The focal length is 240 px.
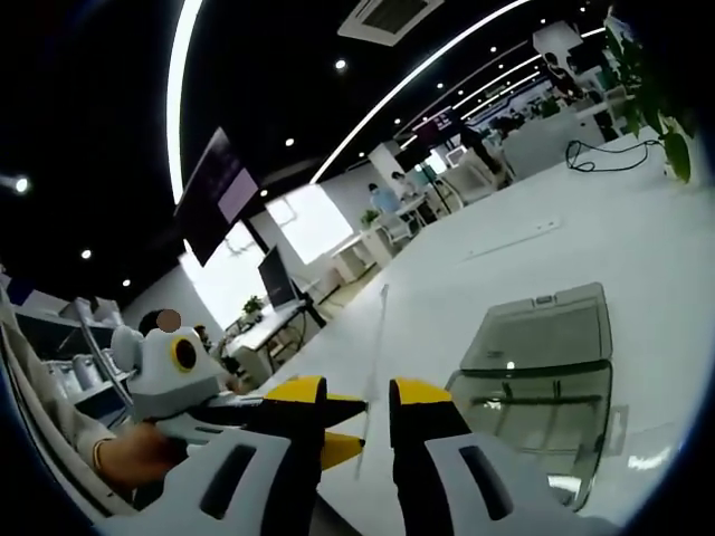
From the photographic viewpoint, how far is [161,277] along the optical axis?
139.24 inches

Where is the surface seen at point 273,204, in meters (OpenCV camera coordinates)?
(-1.968, -1.586, 5.068)

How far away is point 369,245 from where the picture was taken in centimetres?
415.2

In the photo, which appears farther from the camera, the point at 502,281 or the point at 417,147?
the point at 417,147

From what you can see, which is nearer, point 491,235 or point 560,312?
point 560,312

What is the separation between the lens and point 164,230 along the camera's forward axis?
3.16 m

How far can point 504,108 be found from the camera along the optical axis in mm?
3904

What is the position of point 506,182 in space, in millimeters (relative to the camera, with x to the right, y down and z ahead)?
(1310, -803, 1679)

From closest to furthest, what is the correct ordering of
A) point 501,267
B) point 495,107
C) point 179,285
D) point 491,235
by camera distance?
1. point 501,267
2. point 491,235
3. point 179,285
4. point 495,107

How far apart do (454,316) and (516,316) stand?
14.7 cm

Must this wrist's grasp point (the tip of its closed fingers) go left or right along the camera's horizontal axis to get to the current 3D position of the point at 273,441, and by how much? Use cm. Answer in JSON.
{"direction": "left", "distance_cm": 2.9}

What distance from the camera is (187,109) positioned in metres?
1.57

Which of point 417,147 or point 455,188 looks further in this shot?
point 417,147

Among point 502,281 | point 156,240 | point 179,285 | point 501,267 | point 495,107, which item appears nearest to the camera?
point 502,281

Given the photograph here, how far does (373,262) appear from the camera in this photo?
15.756 feet

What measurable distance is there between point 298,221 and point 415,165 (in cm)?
291.6

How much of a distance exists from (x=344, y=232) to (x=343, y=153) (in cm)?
196.1

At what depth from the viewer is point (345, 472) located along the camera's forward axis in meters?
0.21

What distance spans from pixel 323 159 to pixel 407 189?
2.20 metres

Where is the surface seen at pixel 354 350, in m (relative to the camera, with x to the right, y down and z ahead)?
(-0.008, 0.173, 0.512)

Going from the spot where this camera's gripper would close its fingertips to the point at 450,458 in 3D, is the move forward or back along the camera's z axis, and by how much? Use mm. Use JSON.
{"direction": "back", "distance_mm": 77}

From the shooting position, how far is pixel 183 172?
2224mm

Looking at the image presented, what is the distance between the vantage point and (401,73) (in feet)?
9.85

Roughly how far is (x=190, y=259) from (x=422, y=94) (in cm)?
601.2

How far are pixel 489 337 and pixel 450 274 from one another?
0.32m

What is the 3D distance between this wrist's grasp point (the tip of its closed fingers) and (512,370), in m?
0.14

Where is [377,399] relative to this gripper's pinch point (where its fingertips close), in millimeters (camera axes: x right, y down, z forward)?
(24, 126, 192)
